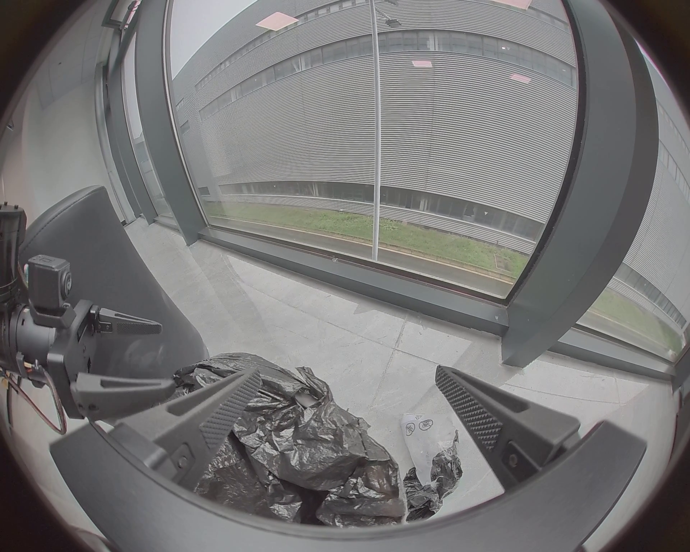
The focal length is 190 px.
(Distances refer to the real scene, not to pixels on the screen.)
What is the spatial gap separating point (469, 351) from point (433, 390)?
130 millimetres

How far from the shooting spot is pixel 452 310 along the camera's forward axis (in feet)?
1.310

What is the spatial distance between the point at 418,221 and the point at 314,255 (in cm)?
32.9

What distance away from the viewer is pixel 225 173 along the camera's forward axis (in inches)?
24.41

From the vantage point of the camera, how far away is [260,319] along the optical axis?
0.474 meters

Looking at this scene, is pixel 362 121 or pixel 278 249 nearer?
pixel 362 121

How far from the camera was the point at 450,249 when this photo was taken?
16.20 inches

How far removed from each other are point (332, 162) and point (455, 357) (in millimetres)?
549

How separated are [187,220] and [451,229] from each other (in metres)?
1.161

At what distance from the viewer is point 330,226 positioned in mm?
550

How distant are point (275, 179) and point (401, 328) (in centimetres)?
57.6

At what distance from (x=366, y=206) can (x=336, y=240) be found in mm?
151

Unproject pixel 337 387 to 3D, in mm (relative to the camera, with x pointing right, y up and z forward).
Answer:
(-12, -218, 339)

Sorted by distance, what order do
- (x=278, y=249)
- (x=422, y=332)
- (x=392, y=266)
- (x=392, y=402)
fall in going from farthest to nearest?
(x=278, y=249) > (x=392, y=266) > (x=422, y=332) > (x=392, y=402)

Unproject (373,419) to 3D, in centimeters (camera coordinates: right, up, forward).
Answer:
(5.5, -25.9, 28.7)

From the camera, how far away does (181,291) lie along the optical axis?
57.5cm

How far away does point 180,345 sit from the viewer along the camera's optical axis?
10.72 inches

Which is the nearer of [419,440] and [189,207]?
[419,440]

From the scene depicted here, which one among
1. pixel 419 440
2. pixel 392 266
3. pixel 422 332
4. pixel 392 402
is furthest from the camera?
pixel 392 266

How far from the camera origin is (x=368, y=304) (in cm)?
48.9

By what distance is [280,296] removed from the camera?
1.750ft

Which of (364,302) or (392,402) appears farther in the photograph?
(364,302)

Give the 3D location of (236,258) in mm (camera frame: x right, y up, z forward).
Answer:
(-438, 76, 699)
